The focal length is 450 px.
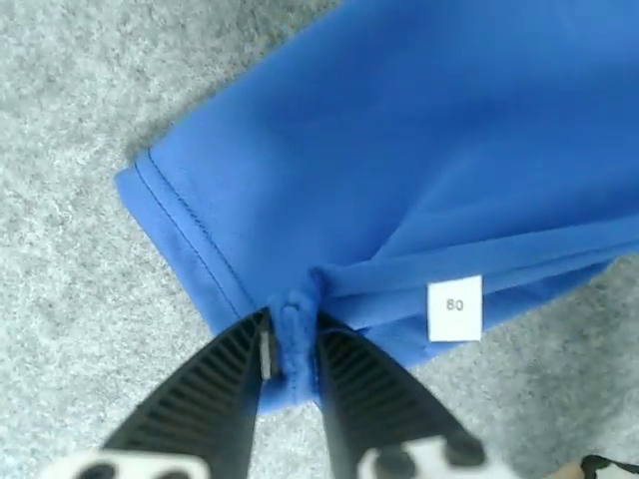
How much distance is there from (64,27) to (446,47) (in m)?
0.134

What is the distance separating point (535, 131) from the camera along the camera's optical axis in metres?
0.163

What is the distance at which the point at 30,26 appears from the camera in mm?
161

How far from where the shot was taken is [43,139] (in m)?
0.174

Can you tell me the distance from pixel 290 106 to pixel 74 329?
14.0cm

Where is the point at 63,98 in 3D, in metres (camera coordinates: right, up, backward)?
(-0.091, 0.051, -0.169)

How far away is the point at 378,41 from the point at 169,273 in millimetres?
122

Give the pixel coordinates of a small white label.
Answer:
(454, 308)

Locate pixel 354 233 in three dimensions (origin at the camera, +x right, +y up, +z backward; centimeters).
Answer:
(1.7, 0.1, -17.1)

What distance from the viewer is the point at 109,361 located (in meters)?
0.214

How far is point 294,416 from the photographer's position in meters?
0.234

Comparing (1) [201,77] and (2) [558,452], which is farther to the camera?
(2) [558,452]

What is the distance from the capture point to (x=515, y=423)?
9.71 inches

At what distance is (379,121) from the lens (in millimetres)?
165

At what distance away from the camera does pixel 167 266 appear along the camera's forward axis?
188 millimetres

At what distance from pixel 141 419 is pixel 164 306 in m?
0.116

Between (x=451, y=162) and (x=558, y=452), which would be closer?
(x=451, y=162)
